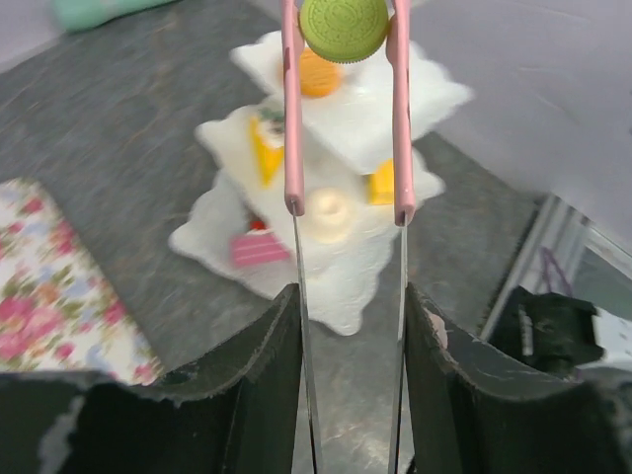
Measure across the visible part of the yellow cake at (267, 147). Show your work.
Physical size ~ 8.3 cm
Endpoints: (267, 106), (267, 186)
Apparent size = 186 - 106 = 80 px
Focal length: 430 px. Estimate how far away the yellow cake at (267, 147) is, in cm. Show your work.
Distance from the camera = focal length * physical size / apparent size = 430 * 8.3 / 80 = 44.6 cm
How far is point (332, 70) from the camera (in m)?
0.346
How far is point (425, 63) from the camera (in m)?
0.391
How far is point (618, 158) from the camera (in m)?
0.631
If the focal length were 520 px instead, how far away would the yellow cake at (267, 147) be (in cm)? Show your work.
Distance from the camera = focal length * physical size / apparent size = 520 * 8.3 / 80 = 54.0 cm
